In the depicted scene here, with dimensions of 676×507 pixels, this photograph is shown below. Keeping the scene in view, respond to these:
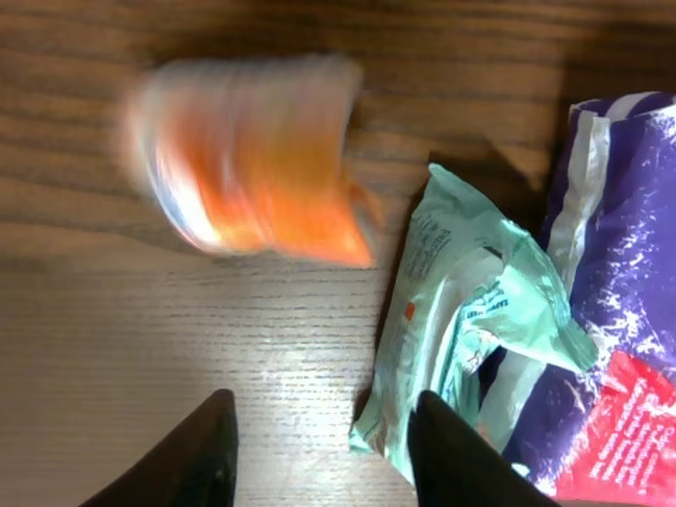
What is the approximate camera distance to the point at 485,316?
136 millimetres

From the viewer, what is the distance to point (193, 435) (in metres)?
0.072

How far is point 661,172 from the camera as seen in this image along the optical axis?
0.402ft

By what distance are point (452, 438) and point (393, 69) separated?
0.416 ft

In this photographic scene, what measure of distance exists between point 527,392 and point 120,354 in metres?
0.155

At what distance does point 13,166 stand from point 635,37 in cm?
22.5

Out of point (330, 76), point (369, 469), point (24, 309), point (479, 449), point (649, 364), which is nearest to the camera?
point (479, 449)

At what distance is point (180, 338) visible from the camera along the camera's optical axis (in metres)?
0.185

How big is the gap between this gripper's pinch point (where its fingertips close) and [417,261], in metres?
0.076

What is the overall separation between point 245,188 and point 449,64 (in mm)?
83

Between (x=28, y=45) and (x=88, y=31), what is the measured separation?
0.021 meters

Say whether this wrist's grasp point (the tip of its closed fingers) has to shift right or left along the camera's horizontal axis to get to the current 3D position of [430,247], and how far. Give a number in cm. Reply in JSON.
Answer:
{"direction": "right", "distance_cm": 3.5}

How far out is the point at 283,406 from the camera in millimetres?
198

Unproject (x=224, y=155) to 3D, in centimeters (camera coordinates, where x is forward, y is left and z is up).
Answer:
(15.2, 3.8, 3.3)

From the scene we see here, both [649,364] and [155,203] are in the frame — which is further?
[155,203]

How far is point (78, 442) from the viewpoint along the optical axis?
198 millimetres

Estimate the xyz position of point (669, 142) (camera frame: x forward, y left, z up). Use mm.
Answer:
(121, -86, 29)

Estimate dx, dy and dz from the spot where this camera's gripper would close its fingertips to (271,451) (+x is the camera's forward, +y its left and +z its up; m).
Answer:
(0.110, 0.026, -0.056)

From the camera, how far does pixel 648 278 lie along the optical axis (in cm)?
12.8

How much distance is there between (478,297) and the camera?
133 mm

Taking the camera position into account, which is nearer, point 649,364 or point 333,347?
point 649,364

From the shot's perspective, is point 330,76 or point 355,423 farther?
point 355,423

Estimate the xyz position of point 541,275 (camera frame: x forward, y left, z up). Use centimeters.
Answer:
(13.7, -6.0, -0.6)

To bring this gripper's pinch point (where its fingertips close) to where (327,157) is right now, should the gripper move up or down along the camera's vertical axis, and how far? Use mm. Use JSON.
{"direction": "up", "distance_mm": 66}

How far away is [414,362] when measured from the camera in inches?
5.61

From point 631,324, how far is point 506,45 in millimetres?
99

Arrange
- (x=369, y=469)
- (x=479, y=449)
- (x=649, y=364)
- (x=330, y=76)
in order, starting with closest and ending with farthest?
(x=479, y=449), (x=649, y=364), (x=330, y=76), (x=369, y=469)
